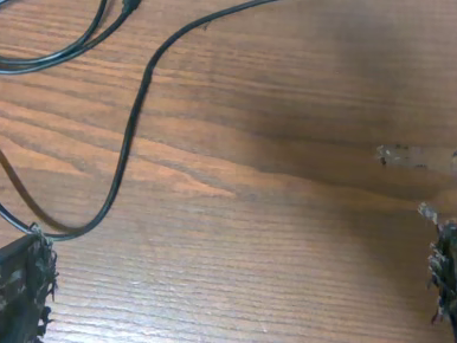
How far ahead of the fingertips, along the gripper's axis, is the pale scuff near column 425, row 159? Give it in mm.
=> 172
Lateral offset direction of the pale scuff near column 425, row 159 relative to the TCP: left or right?
=> right
